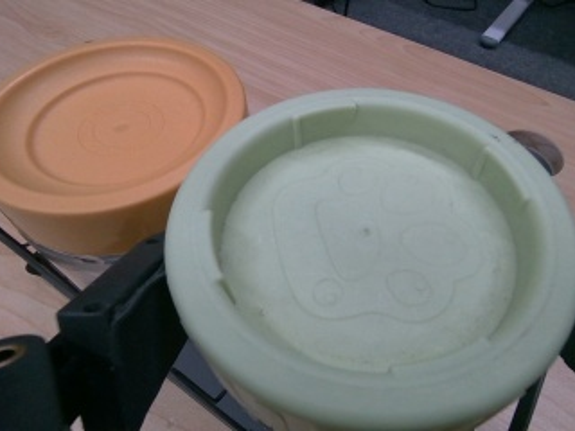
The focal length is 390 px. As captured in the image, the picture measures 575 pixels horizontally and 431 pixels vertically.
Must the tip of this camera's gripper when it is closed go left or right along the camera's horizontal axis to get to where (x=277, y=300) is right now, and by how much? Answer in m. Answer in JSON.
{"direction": "left", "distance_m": 0.021}

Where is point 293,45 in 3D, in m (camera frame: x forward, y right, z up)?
(0.370, 0.007, 0.161)

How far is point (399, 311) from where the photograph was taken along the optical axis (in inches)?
2.65

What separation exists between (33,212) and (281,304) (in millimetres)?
70

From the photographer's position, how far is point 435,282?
70 mm

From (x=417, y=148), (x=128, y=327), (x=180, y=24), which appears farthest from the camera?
(x=180, y=24)

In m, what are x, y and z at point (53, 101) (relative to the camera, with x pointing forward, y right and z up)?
(0.131, -0.075, 0.037)

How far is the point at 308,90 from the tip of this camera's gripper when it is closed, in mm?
247

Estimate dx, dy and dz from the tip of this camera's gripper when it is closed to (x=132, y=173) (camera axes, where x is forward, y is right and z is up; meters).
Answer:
(0.003, -0.062, 0.018)

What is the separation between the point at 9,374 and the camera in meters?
0.05

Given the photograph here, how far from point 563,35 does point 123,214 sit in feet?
6.28

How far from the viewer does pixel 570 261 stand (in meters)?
0.06

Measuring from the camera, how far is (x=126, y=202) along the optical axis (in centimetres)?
9.9

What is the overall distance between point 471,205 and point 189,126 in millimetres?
86

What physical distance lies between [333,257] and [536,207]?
3.9 cm

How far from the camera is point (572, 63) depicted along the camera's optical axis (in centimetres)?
134.5

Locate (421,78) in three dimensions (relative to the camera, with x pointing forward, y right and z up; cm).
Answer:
(33.8, 12.0, 12.3)

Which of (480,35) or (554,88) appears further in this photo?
(480,35)

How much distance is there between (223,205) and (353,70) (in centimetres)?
30.4

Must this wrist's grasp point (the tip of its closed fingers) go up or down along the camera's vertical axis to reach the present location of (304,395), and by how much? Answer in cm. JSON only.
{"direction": "down", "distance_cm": 1.7}

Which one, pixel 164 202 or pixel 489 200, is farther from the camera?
pixel 164 202

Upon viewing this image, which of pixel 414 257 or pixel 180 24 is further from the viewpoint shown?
pixel 180 24

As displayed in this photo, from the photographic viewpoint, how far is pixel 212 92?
129mm

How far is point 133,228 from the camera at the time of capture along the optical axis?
105 mm

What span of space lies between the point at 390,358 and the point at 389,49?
360 mm

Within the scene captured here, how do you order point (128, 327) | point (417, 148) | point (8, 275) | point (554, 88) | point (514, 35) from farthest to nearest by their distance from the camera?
point (514, 35), point (554, 88), point (8, 275), point (417, 148), point (128, 327)

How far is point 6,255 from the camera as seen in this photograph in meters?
0.25
